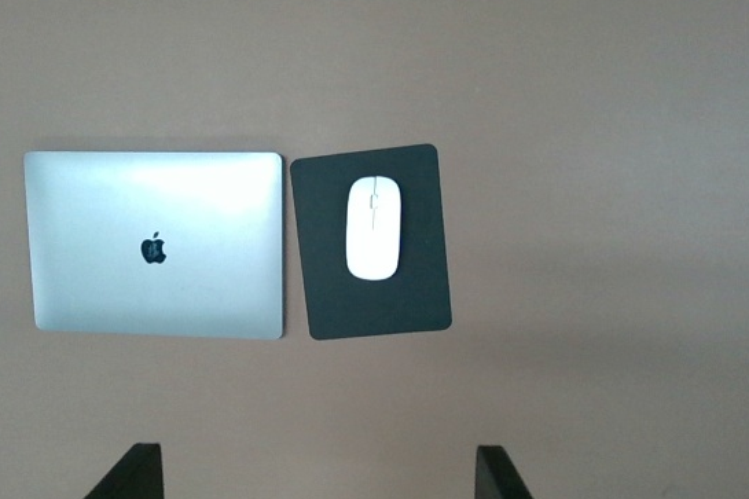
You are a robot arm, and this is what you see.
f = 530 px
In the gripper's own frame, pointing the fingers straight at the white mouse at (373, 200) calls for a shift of 3 centimeters to the right and 10 centimeters up.
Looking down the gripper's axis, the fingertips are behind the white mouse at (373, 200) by 42 centimeters.
